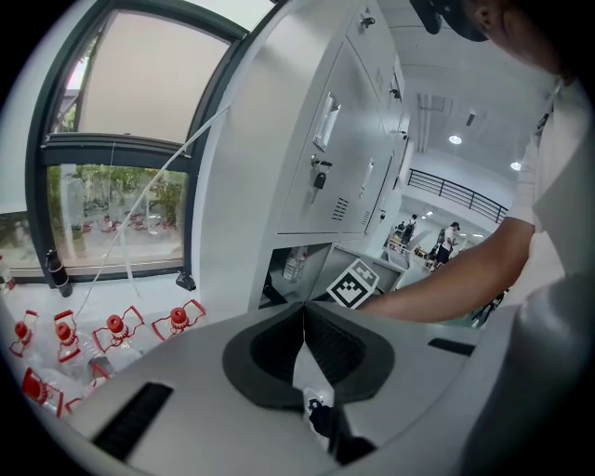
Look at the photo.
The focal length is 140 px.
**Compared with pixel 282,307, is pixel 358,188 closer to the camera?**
no

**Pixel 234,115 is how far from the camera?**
It's about 12.8in away.

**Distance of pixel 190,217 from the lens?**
I'd say 26.2in.

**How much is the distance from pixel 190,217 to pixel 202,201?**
Around 9.7in, point to point.

